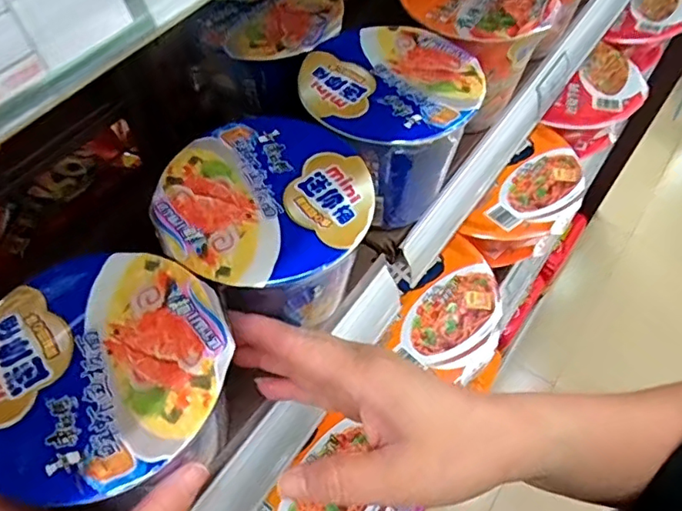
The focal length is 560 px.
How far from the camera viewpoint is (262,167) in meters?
0.289

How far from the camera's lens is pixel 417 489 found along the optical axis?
0.230 metres

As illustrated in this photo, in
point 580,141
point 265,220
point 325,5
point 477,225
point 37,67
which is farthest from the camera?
point 580,141

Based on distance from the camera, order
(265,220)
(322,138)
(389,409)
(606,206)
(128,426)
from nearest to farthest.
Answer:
(128,426)
(389,409)
(265,220)
(322,138)
(606,206)

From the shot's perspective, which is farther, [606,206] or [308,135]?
[606,206]

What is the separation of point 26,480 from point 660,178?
1.680 m

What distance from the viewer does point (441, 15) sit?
0.361 m

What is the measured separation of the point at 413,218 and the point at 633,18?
21.73 inches

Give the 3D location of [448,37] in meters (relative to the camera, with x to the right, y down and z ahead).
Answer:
(0.067, -0.137, 0.352)

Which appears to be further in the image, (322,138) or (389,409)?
(322,138)

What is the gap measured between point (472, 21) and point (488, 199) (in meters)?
0.237

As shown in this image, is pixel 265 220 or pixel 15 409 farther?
pixel 265 220

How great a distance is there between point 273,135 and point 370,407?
15.1cm

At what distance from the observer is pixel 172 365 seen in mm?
229

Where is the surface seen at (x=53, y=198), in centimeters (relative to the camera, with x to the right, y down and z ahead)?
(-23.3, -4.6, 45.6)

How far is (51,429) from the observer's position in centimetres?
21.5

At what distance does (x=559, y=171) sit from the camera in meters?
0.582

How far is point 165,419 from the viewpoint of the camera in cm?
21.6

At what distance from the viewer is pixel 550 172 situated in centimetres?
58.3

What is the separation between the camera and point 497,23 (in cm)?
35.5

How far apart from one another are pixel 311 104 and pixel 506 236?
296mm

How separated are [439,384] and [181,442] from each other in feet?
0.374

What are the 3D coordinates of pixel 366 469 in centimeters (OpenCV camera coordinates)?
(1.1, 8.8, 23.2)
